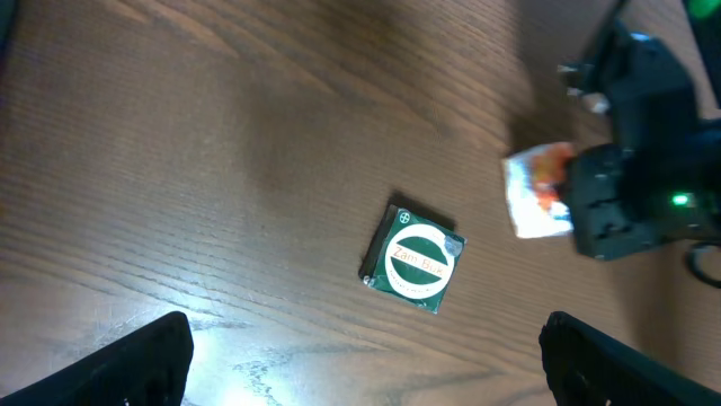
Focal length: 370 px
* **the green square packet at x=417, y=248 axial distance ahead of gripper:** 15.7 centimeters
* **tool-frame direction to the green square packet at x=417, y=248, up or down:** Down
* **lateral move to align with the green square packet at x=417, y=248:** Right: 4.0 centimeters
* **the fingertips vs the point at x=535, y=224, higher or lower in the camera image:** Lower
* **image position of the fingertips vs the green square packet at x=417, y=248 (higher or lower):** Lower
